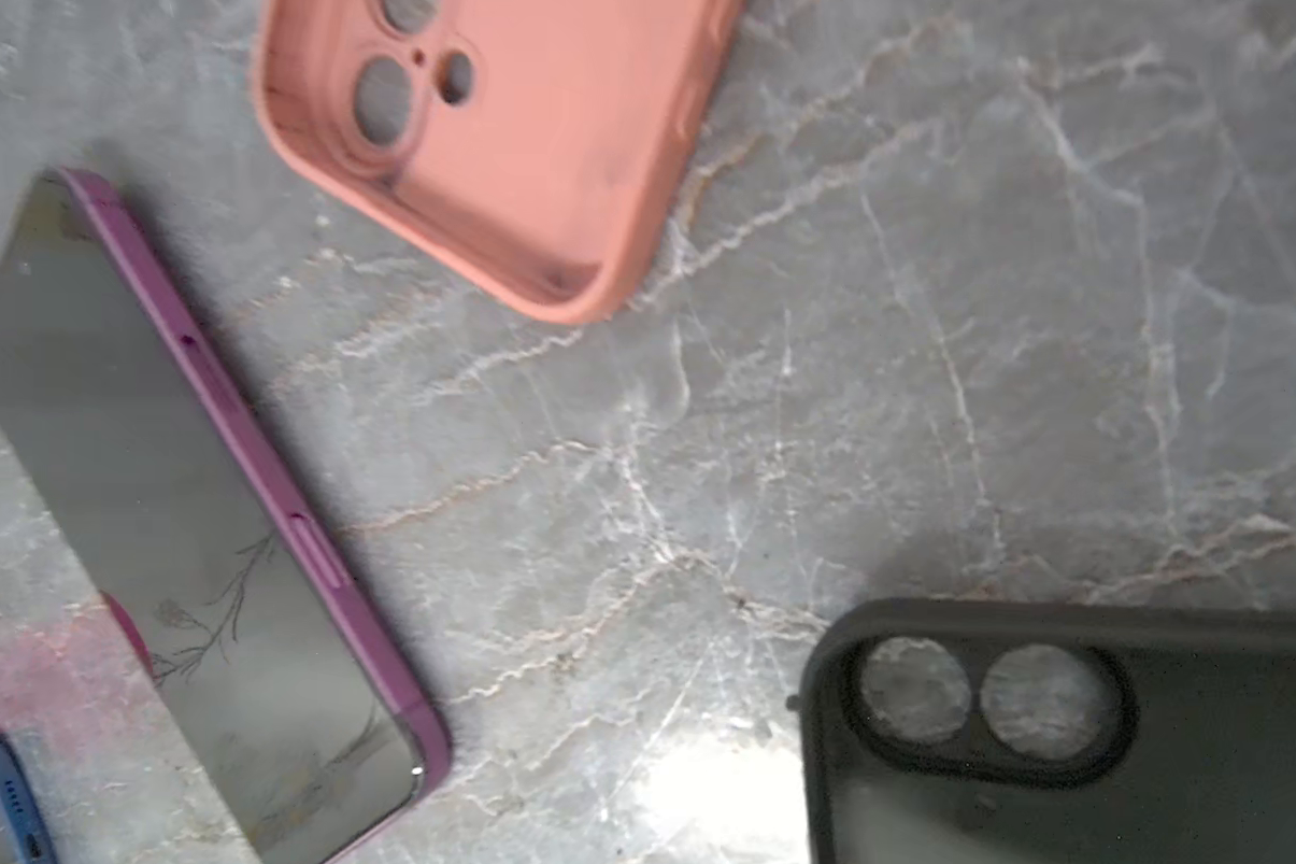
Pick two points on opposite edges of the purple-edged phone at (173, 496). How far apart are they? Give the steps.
Actual span ≈ 14.5 cm
Opposite edges: (12, 231), (375, 828)
Apparent span = √((375 - 12)² + (828 - 231)²) = 699 px
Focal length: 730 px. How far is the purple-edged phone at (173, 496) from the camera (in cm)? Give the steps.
Distance from the camera = focal length · actual span / apparent span = 730 · 14.5 / 699 = 15.1 cm
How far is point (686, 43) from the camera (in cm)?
9.7
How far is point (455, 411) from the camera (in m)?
0.135
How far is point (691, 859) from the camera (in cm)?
13.4
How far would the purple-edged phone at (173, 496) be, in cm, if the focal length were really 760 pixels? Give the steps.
Distance from the camera = focal length · actual span / apparent span = 760 · 14.5 / 699 = 15.8 cm
